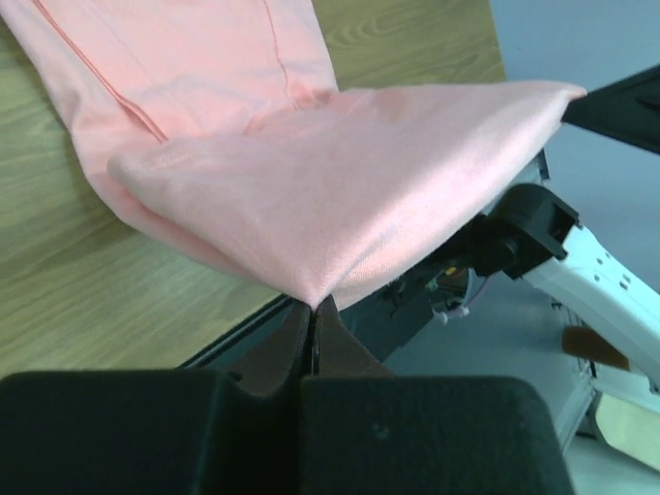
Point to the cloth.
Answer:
[330,186]

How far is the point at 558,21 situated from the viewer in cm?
53.9

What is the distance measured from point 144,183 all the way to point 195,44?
144 mm

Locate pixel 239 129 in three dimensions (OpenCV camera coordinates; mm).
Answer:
(-73, -96, 315)

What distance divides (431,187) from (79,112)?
0.221 metres

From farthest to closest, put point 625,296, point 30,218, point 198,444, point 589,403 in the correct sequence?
point 589,403 > point 625,296 > point 30,218 > point 198,444

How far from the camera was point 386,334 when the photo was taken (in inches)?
17.44

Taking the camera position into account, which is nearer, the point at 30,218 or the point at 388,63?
the point at 30,218

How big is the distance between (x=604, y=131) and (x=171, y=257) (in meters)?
0.296

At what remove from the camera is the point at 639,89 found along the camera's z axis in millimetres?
221

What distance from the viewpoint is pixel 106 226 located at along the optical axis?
0.893 ft

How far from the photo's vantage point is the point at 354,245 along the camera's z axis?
0.147 metres

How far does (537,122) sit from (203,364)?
11.26 inches

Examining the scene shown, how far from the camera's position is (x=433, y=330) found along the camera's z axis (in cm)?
49.9

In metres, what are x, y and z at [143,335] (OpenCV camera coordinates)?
(-0.136, 0.060, 0.289)

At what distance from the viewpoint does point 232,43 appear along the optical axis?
1.058ft

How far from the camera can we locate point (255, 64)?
13.12 inches

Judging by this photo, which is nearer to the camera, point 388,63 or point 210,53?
point 210,53
